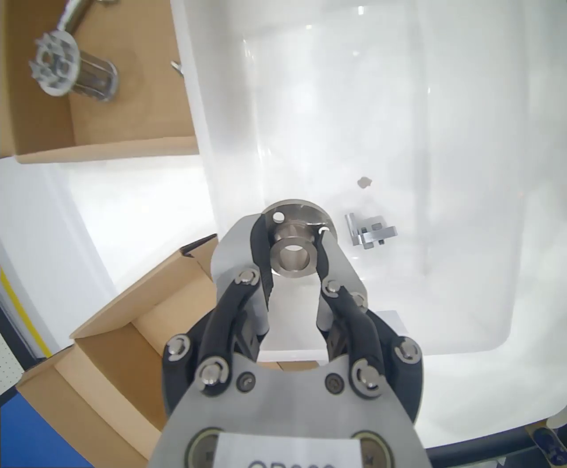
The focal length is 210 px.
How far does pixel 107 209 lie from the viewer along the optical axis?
0.255 m

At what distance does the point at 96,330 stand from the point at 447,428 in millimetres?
502

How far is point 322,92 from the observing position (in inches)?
7.66

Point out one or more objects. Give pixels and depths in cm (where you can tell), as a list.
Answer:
- clear plastic tray [442, 133]
- silvery flanged metal bushing [295, 214]: 13.6 cm

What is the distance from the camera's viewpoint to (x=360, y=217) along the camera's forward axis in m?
0.219

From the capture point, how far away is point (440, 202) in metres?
0.205

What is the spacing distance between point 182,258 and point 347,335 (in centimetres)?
15.7

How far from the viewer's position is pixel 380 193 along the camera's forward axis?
0.211 meters

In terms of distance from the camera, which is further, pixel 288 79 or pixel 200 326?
pixel 288 79

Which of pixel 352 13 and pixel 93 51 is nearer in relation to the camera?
pixel 352 13

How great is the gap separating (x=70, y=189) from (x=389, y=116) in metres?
0.379

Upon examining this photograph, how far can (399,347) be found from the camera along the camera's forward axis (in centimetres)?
7.0

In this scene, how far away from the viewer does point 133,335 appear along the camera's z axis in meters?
0.292

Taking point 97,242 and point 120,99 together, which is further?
point 97,242

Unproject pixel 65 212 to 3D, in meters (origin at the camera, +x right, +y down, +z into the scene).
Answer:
(-0.286, -0.030, 0.266)

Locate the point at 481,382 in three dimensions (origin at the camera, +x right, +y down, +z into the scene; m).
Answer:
(0.266, 0.194, 0.252)

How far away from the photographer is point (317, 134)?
8.05 inches

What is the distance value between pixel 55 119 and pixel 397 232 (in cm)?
38.6
